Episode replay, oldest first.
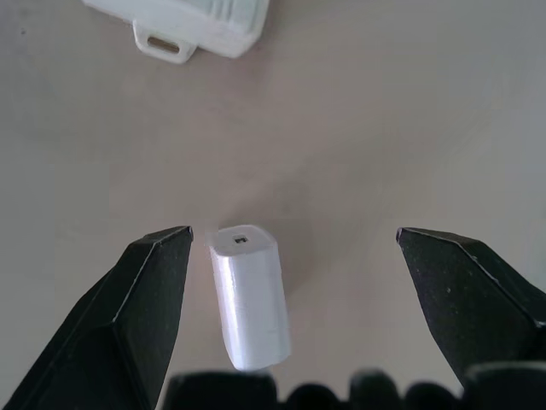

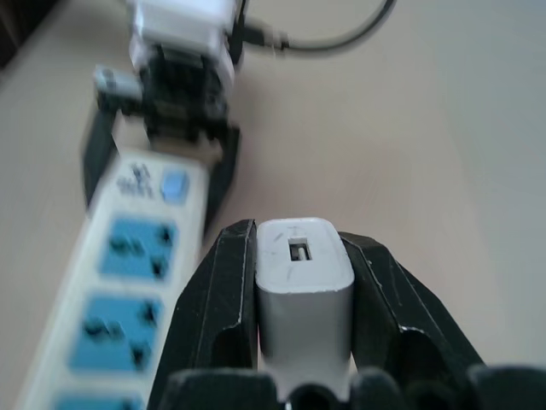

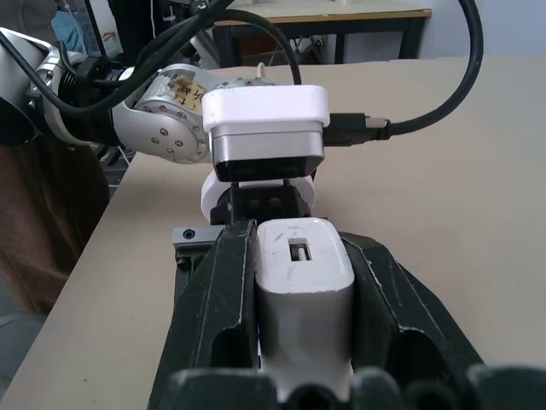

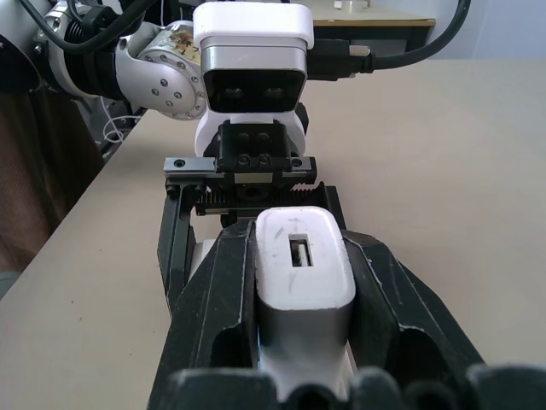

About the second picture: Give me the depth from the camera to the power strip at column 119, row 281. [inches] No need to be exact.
~6 inches
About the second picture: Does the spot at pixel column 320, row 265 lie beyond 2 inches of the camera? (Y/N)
Y
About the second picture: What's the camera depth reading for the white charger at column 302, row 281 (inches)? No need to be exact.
~3 inches
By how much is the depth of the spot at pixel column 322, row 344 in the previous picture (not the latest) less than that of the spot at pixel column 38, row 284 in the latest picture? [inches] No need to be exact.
4 inches
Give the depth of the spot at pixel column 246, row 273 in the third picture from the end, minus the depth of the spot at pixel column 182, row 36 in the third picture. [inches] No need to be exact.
-3 inches
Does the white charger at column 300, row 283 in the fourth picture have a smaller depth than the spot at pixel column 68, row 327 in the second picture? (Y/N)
Y
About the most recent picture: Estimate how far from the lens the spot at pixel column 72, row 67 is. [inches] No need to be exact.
~10 inches
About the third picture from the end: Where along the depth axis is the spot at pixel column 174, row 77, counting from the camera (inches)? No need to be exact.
~8 inches
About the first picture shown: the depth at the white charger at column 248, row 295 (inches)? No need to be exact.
~5 inches
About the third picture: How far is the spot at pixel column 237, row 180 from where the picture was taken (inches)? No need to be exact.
~6 inches
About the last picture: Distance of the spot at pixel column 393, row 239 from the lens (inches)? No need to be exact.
~8 inches
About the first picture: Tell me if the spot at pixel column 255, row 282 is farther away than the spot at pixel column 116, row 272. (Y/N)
Y
